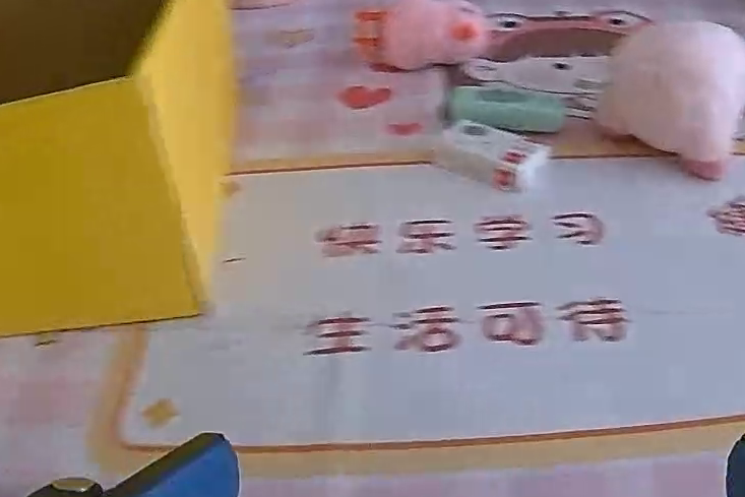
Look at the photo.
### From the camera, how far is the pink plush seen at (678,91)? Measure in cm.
38.1 centimeters

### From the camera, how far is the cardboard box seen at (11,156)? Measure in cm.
25.2 centimeters

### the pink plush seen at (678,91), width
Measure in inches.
3.0 inches

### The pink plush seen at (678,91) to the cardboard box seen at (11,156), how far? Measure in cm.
31.7 centimeters

